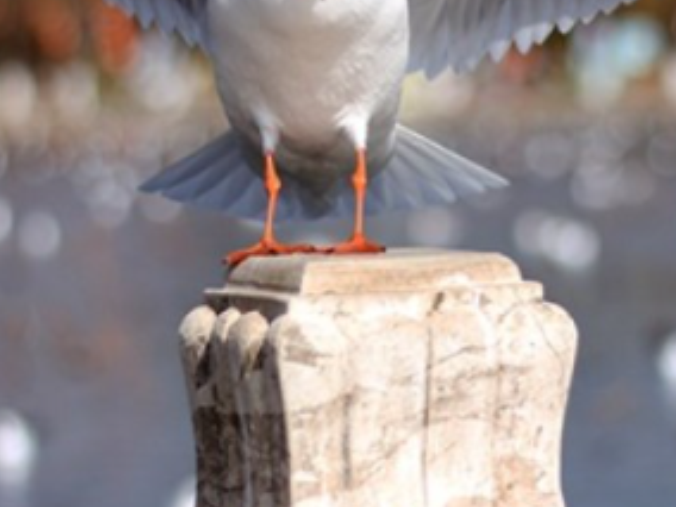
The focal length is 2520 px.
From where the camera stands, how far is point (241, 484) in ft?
15.8

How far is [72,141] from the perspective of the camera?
43.0 metres

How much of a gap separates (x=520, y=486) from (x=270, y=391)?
0.54 metres

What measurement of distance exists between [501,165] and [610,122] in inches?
391

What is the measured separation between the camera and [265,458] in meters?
4.70

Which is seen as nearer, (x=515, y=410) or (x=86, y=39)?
(x=515, y=410)

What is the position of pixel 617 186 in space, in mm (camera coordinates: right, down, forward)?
(3471, -825, 31194)

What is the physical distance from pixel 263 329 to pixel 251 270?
286 mm

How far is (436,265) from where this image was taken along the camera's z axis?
187 inches

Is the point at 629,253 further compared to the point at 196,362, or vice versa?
the point at 629,253

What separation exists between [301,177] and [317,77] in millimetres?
520

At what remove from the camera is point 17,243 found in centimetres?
2601

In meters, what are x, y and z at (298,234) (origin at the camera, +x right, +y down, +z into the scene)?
(-0.33, -0.16, 21.39)

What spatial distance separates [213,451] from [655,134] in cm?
3852

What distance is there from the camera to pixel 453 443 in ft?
15.5

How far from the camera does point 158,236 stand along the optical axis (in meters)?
27.4

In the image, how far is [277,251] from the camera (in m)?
5.14

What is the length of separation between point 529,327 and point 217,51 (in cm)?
98

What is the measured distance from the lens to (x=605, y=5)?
6.00 metres

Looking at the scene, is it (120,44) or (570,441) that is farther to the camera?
(120,44)

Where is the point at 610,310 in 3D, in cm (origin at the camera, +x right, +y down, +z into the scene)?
(208, 44, 1923)

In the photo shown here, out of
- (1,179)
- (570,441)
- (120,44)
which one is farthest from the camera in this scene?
(120,44)

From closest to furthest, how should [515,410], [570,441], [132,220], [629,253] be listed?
[515,410] → [570,441] → [629,253] → [132,220]
